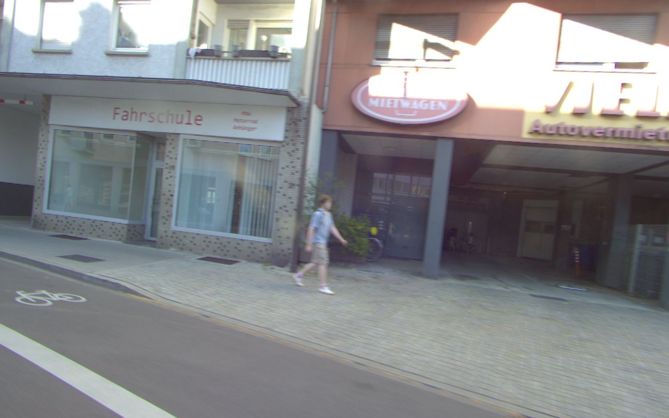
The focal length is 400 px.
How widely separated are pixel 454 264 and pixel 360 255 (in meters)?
4.83

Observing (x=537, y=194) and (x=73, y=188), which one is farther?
(x=537, y=194)

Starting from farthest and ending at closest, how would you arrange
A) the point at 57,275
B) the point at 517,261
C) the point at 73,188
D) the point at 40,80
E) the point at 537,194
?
the point at 537,194 → the point at 517,261 → the point at 73,188 → the point at 40,80 → the point at 57,275

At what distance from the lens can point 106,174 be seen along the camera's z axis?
13490mm

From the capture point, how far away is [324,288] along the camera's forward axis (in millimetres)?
7547

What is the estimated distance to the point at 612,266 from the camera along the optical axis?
12.3 metres

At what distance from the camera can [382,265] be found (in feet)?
36.6

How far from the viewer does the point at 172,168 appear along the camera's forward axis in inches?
411

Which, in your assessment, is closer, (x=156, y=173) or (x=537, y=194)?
(x=156, y=173)

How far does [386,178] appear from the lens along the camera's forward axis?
1446 centimetres

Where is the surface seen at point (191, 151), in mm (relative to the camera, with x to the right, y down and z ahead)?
(-3908, -1523, 10996)

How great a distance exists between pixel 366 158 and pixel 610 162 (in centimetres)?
744

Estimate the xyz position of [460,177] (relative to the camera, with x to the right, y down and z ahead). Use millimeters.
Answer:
(5451, -1317, 17213)

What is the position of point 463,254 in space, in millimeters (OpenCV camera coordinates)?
(6435, 2190, 19605)

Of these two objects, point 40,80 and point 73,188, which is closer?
point 40,80

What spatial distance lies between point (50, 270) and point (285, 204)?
4.86m

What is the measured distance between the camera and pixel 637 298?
10.8 m

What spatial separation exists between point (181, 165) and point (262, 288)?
4854 millimetres

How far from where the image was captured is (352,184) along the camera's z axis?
14.4 meters

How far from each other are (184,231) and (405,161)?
7.90m

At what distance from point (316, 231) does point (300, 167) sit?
2.51m

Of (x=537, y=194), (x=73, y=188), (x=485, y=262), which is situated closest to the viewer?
(x=73, y=188)

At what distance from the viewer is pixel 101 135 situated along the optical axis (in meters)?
13.1
